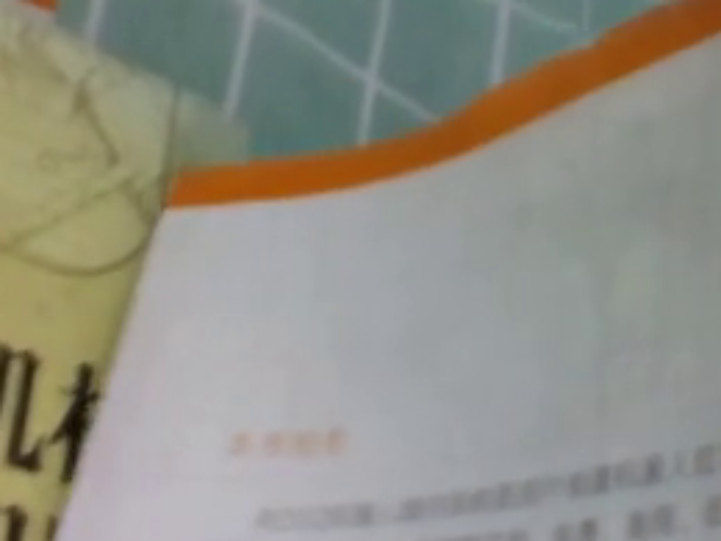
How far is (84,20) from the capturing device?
342mm

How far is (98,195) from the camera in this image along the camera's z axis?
0.936 ft

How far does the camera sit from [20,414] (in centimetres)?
26.1

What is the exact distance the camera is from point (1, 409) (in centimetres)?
25.9

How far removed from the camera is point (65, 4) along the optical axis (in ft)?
1.115

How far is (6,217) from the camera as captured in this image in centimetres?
27.2

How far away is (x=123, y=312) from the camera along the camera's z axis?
0.280 metres

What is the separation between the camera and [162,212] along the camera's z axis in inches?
11.57

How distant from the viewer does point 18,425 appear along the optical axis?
26.0 centimetres
